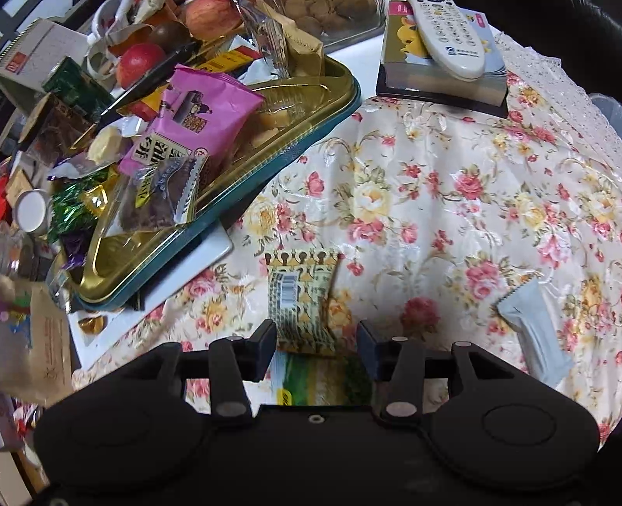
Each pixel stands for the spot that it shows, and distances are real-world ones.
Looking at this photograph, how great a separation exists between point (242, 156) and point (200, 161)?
3.2 centimetres

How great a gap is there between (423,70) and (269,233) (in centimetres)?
18.4

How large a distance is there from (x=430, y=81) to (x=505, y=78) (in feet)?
0.222

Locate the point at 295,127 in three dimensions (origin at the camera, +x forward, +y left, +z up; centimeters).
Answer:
(19.5, 1.7, 9.3)

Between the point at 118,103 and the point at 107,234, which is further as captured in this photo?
the point at 118,103

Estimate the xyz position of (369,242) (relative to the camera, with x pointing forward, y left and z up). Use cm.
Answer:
(19.7, -3.5, 0.9)

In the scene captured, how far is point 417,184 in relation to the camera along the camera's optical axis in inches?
7.59

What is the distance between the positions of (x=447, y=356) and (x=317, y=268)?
11.6 centimetres

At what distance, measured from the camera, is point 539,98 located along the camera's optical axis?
194 mm

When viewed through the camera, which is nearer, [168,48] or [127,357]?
[127,357]

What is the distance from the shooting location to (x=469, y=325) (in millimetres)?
174

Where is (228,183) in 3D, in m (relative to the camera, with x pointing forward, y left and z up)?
(0.187, 0.061, 0.050)

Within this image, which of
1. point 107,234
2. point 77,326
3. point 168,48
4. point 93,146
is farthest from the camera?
point 168,48

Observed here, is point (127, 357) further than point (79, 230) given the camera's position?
Yes

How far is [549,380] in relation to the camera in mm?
135

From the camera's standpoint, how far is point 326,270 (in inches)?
7.36

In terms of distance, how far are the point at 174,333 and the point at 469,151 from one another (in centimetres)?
28.5

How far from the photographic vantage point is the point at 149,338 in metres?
0.204

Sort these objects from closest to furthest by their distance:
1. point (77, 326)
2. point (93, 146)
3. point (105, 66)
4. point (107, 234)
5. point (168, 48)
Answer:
point (107, 234) < point (93, 146) < point (77, 326) < point (168, 48) < point (105, 66)

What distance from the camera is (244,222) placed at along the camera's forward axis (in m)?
0.205

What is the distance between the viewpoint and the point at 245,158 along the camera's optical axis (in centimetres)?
18.9

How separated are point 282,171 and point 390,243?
93 mm

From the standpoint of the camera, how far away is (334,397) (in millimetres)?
170
